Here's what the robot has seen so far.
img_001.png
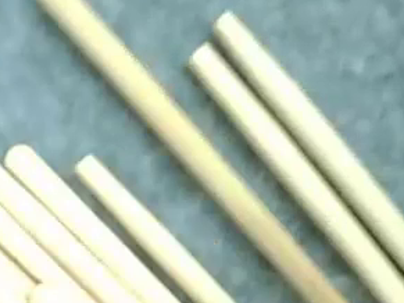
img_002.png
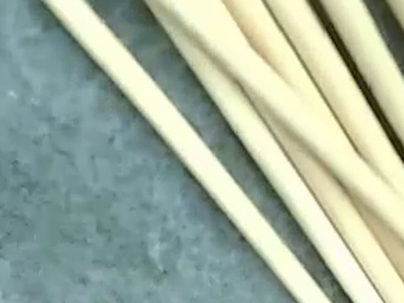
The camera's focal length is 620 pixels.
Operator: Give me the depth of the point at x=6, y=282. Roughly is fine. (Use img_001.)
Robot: Depth: 5 inches.
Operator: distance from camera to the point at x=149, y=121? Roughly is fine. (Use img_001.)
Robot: About 4 inches.
